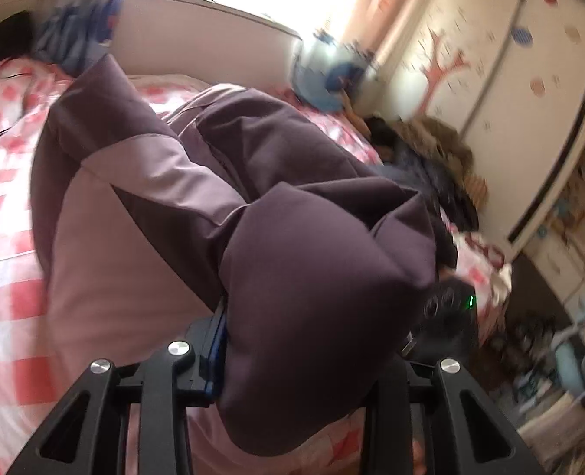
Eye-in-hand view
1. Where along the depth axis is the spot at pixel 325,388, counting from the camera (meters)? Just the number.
0.065
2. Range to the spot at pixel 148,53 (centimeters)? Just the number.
75.9
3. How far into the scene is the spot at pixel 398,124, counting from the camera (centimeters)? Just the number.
120.5
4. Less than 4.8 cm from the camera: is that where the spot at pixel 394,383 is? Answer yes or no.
No.
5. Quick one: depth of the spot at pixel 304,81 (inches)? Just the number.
43.3
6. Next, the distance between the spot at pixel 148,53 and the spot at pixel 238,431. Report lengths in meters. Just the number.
1.194
